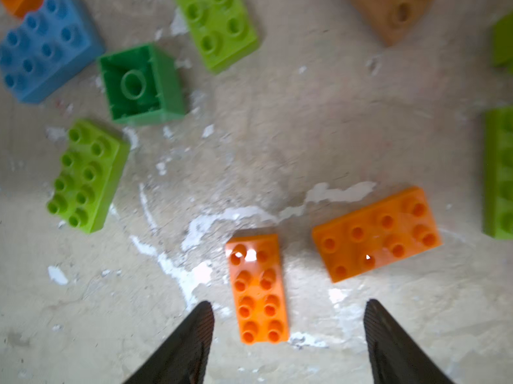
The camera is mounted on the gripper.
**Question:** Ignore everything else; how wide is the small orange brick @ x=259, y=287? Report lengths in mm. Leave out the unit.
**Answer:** 31

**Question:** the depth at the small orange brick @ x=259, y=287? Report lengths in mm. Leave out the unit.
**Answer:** 131

